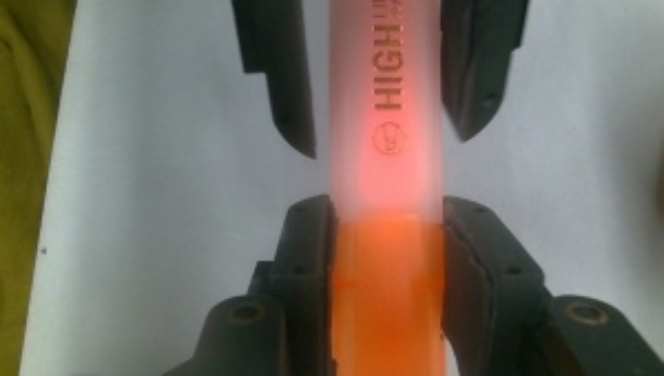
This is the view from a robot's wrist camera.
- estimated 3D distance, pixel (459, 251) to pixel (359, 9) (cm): 4.7
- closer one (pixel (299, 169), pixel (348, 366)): pixel (348, 366)
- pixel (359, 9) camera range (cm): 8.9
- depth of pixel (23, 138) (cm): 24.3
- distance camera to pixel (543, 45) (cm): 17.5
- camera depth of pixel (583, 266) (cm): 15.6
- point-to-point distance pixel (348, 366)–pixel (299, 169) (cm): 9.3
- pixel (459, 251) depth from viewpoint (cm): 7.6
